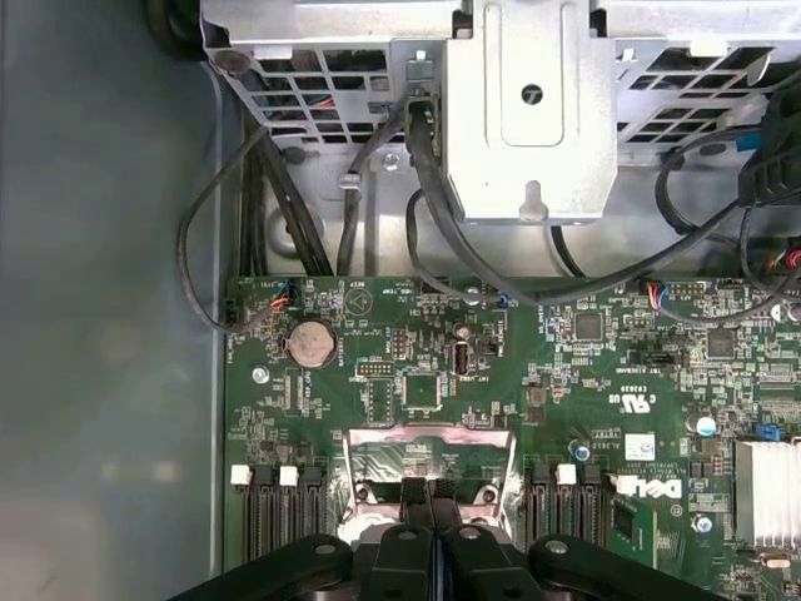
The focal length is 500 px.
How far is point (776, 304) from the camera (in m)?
0.217
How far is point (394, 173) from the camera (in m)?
0.238
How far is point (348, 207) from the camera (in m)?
0.238
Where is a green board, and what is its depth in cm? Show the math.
Location: (602, 374)
Edges: (227, 421), (732, 444)
Apparent size = √((732 − 227)² + (444 − 421)²) = 506 px
Real size ≈ 22.4 cm
Depth = focal length × real size / apparent size = 500 × 22.4 / 506 = 22.1 cm
